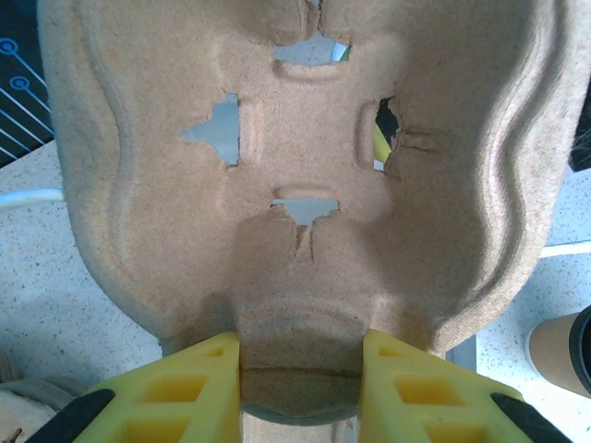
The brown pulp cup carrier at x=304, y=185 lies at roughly 12 cm from the camera.
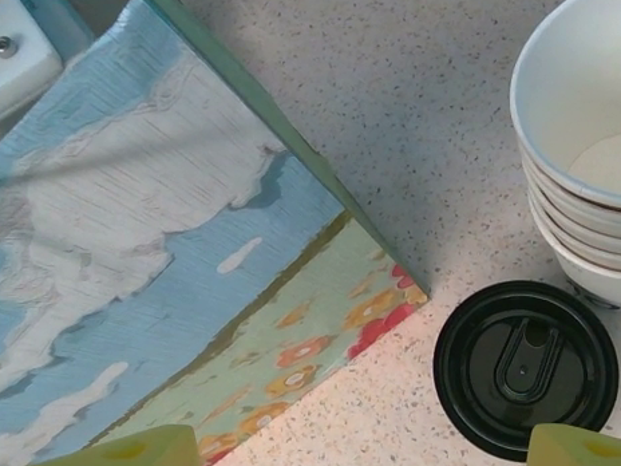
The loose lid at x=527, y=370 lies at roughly 26 cm from the camera.
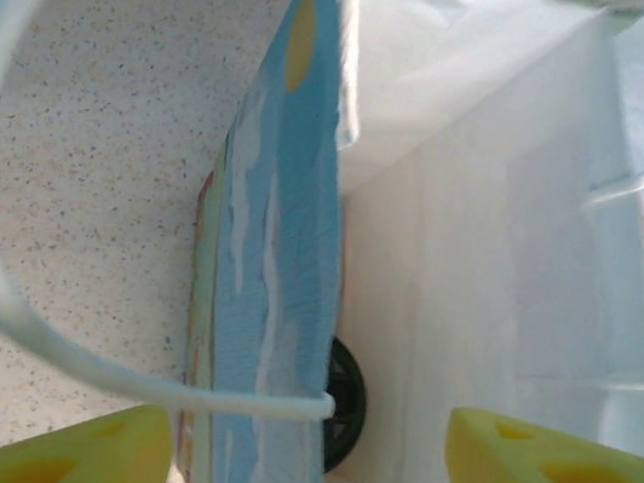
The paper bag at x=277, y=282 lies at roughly 15 cm from the camera.
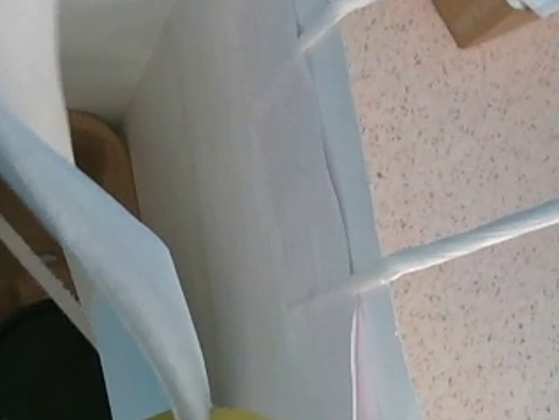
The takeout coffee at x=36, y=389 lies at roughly 27 cm from the camera.
